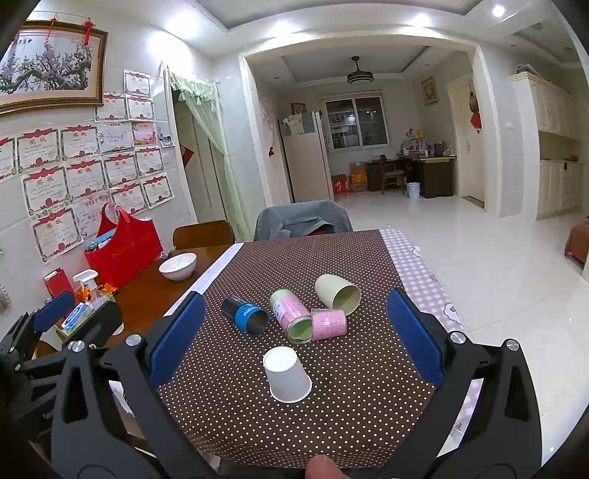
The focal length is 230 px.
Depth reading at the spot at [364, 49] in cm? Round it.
271 cm
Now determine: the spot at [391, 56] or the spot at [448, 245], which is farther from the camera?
The spot at [391, 56]
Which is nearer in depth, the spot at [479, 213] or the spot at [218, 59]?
The spot at [218, 59]
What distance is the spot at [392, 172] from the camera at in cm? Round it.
425 cm
